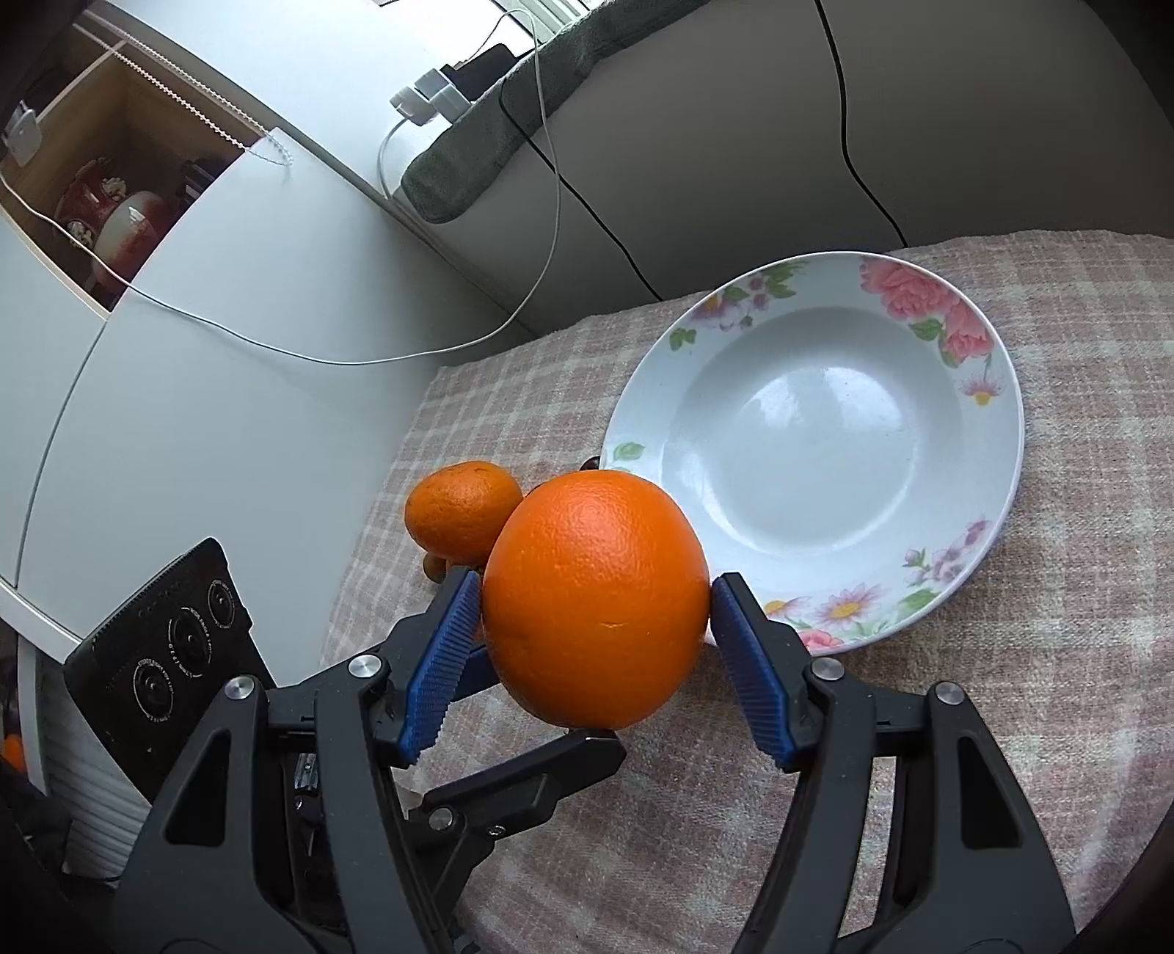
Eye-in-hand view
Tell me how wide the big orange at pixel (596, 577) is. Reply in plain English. 58 mm wide.
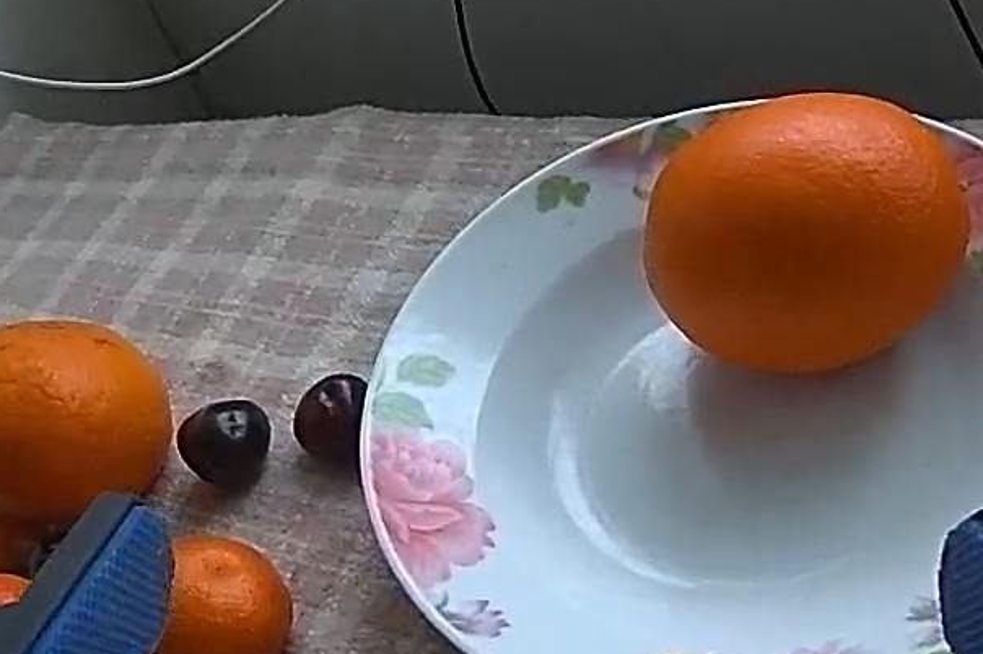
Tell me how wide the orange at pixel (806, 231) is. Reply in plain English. 75 mm wide.
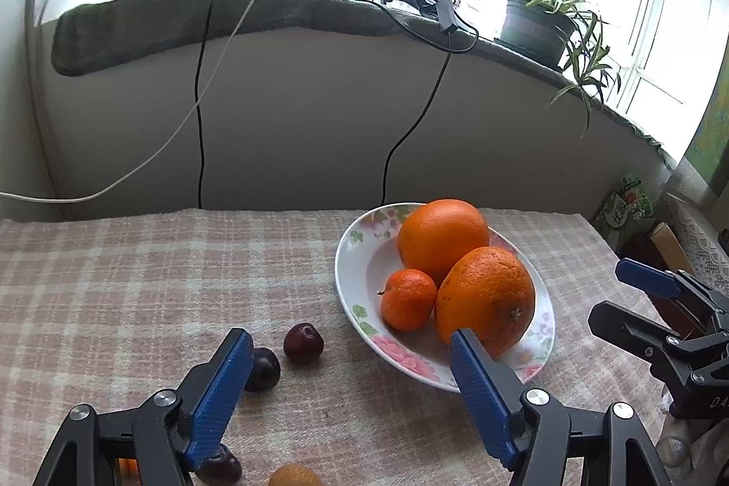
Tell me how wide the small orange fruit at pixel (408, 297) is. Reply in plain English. 33 mm wide.
